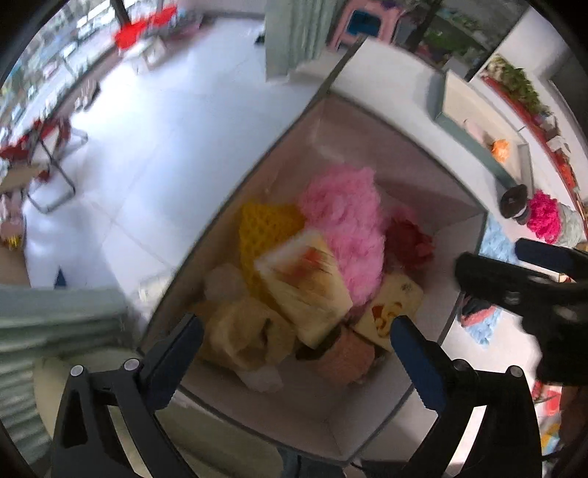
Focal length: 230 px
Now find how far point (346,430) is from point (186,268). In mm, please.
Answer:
206 millimetres
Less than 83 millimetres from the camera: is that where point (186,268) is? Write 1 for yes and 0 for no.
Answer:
0
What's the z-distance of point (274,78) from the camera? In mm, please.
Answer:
875 millimetres
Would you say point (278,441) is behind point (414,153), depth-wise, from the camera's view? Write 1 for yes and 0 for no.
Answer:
0
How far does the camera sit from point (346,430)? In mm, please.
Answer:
167 millimetres
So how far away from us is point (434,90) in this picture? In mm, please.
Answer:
313 millimetres
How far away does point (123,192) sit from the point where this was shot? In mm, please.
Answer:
780 millimetres
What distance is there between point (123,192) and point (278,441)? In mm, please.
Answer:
1082 millimetres
